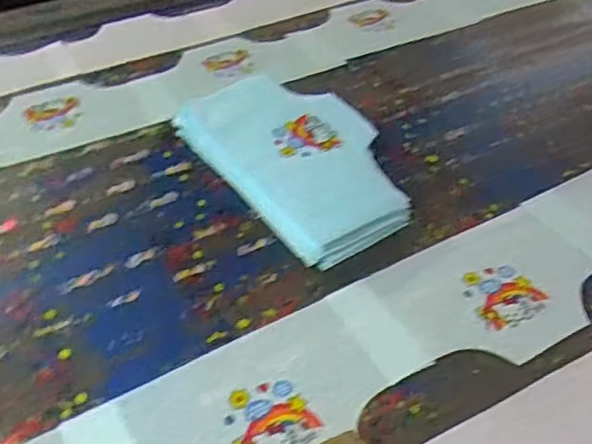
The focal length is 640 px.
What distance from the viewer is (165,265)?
0.711 metres

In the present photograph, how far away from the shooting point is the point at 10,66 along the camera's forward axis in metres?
0.982

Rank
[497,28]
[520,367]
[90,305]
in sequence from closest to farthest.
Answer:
[520,367] → [90,305] → [497,28]

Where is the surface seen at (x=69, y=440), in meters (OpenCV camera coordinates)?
(-0.196, 0.189, 0.558)

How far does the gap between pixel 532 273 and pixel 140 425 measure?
43.1 centimetres

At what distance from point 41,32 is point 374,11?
1.948 ft

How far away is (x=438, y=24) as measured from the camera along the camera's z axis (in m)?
1.089

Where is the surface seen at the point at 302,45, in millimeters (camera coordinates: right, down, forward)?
(11, -287, 1037)

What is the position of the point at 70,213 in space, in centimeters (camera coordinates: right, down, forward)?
(-27.0, -1.0, 77.0)

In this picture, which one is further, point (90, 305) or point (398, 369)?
point (90, 305)

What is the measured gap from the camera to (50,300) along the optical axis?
67.5cm

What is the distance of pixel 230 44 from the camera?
41.49 inches

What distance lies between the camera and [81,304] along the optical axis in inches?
26.48

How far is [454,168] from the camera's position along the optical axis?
813mm

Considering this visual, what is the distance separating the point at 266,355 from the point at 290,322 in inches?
1.79

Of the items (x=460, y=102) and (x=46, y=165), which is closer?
(x=46, y=165)

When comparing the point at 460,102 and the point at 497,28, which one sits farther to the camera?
the point at 497,28

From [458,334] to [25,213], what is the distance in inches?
20.27

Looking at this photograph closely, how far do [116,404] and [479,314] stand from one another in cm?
36.4

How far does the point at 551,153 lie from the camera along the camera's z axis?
836 millimetres

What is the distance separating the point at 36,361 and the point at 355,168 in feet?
1.327

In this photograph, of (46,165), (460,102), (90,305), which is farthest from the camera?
(460,102)

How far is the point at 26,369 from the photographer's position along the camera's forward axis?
0.615m
